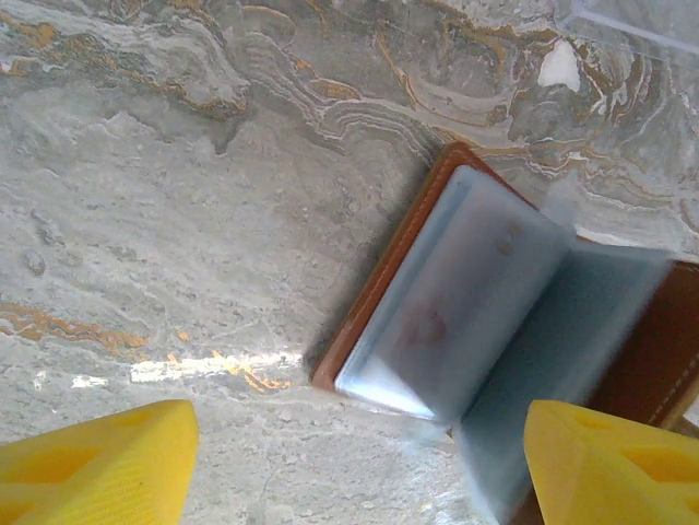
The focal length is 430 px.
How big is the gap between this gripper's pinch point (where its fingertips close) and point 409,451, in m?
0.118

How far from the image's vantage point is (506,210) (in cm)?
16.9

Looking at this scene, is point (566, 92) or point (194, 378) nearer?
point (194, 378)

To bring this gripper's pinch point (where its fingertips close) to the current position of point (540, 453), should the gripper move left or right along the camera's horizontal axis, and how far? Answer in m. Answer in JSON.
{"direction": "right", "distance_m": 0.036}

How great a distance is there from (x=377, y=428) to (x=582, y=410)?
11.8cm

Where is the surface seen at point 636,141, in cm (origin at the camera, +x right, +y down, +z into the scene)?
(12.8, -5.5, 19.3)

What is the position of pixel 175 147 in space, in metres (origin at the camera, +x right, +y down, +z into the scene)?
(-0.054, -0.035, 0.129)

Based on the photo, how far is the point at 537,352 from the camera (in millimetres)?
165

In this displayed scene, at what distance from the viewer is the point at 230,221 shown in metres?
0.140

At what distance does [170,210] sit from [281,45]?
0.201 feet

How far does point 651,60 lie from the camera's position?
0.183 meters

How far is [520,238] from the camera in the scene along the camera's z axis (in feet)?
0.568

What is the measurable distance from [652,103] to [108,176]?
220 mm

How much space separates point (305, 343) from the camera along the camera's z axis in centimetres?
16.2

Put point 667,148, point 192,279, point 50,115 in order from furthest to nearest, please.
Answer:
point 667,148 > point 192,279 > point 50,115

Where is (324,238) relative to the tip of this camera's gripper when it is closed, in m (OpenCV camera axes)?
(-0.012, -0.044, 0.061)

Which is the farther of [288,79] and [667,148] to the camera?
[667,148]

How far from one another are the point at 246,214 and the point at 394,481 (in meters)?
0.142

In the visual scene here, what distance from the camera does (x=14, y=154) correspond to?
0.115 meters

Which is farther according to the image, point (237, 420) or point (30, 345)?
point (237, 420)

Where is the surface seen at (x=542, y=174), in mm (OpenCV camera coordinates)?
(79, -37, 179)

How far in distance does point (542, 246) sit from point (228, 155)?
0.127m

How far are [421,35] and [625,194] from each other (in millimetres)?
126

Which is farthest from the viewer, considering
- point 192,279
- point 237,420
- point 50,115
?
point 237,420

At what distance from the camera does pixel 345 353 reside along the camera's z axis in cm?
16.7

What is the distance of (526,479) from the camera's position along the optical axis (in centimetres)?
14.1

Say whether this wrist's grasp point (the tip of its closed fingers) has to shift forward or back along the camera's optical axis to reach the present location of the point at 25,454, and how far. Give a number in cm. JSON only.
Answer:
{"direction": "back", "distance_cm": 2.6}
